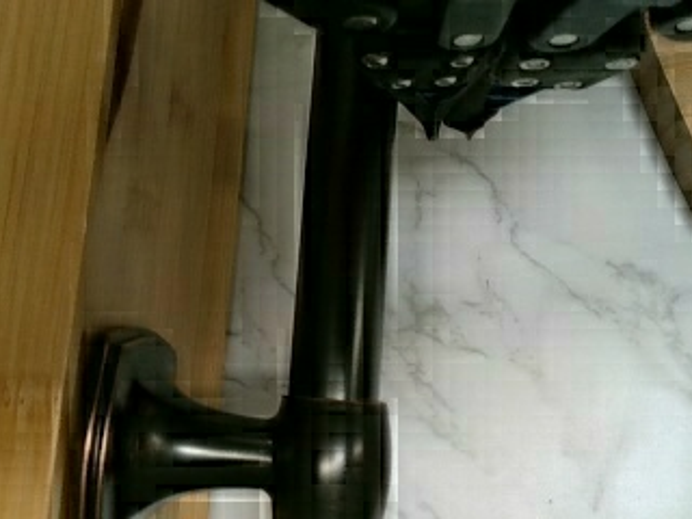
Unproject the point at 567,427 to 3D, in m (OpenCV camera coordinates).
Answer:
(0.071, 0.053, 0.218)

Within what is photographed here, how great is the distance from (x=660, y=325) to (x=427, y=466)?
0.088 m

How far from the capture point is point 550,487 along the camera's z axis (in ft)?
0.705

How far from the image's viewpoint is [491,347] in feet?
0.731

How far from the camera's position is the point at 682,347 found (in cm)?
22.1

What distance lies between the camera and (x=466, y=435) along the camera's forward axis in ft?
0.716

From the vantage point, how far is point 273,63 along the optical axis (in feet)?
0.792

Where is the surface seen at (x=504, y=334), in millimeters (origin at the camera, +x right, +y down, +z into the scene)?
(52, 25, 223)

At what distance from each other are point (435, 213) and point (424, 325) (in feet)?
0.127

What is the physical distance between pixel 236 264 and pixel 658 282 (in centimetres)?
14.0

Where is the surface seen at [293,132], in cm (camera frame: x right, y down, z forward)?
(-1.9, -4.5, 23.8)

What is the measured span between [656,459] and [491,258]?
80 millimetres

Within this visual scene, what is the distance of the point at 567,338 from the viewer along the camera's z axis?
22.3 cm

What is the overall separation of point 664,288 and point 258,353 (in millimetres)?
135

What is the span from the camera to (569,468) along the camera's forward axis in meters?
0.216

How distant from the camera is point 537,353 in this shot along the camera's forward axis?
222 mm

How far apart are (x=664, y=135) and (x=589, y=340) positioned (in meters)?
0.072

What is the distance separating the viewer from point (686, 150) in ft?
0.714
